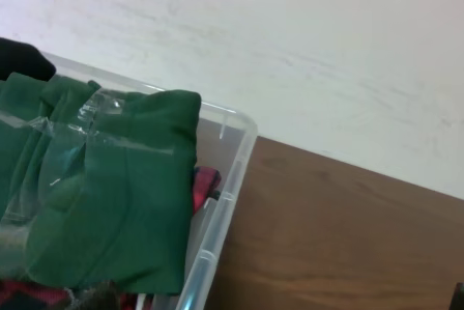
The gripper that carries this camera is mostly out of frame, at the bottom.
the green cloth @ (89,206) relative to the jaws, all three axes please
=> You'd move 0.083 m left, 0.003 m up and 0.054 m forward.
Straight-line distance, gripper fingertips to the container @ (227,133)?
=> approx 0.233 m
